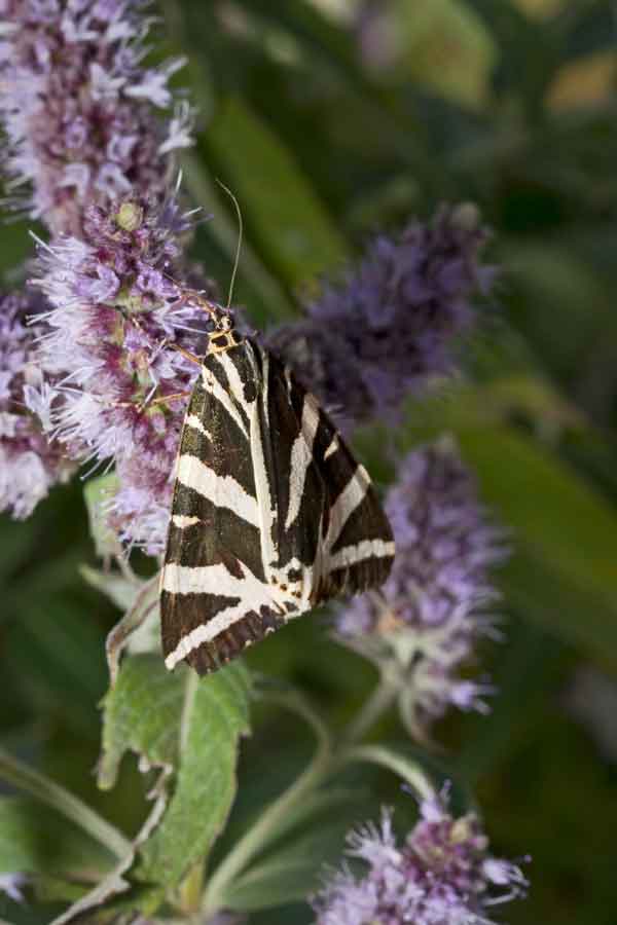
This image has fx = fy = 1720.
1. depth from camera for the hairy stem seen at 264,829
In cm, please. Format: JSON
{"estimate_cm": 17.2}
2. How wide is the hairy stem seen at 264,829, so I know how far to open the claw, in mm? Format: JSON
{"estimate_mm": 2}
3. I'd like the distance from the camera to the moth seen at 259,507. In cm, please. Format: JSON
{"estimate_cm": 14.6}
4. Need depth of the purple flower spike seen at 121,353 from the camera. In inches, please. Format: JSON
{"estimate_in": 5.6}
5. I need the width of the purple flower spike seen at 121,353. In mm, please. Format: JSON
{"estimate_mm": 13}
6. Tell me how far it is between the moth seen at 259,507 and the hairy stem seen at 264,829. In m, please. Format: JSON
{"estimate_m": 0.042}
